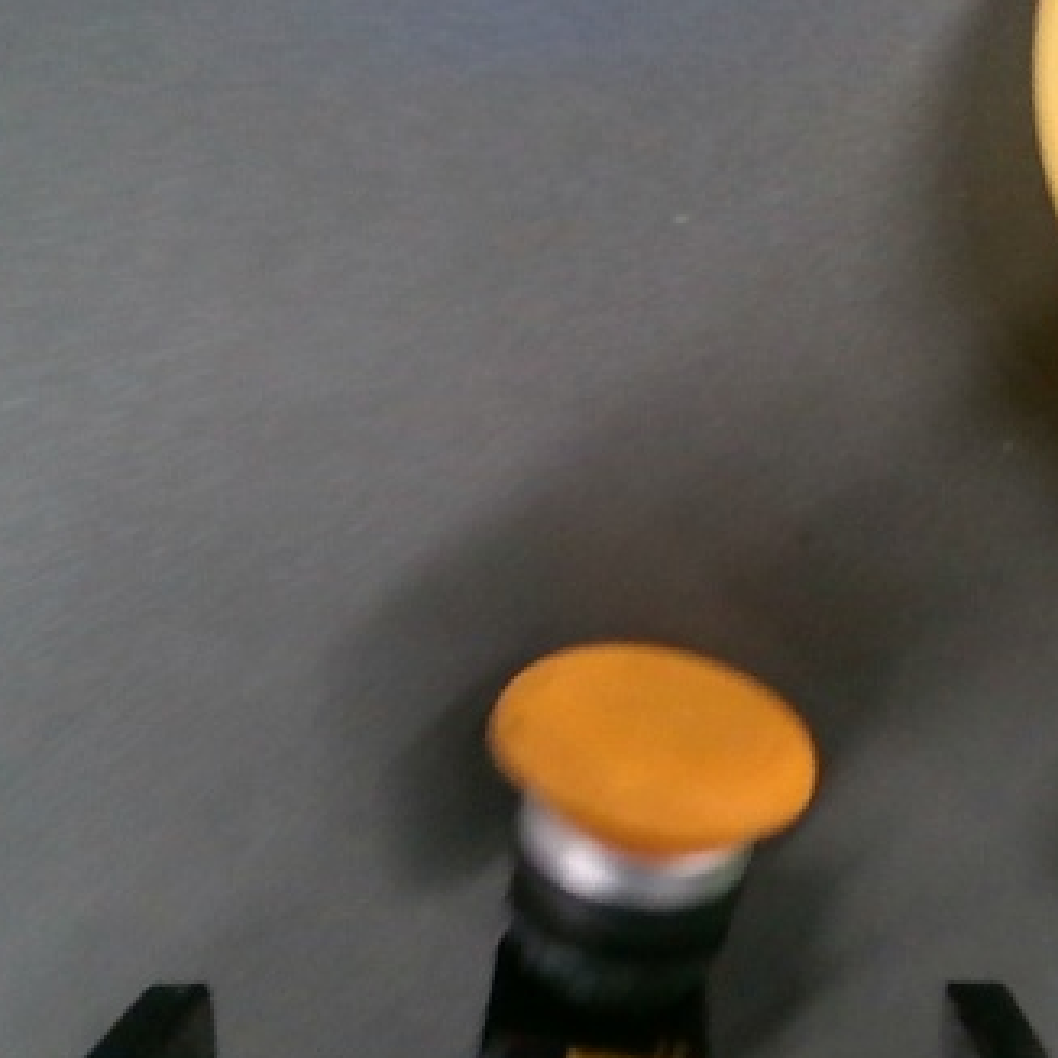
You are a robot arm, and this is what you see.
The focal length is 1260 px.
the yellow button near (651,745) aperture needed - 3.9 cm
range to the yellow button near (651,745) - 14.6 cm
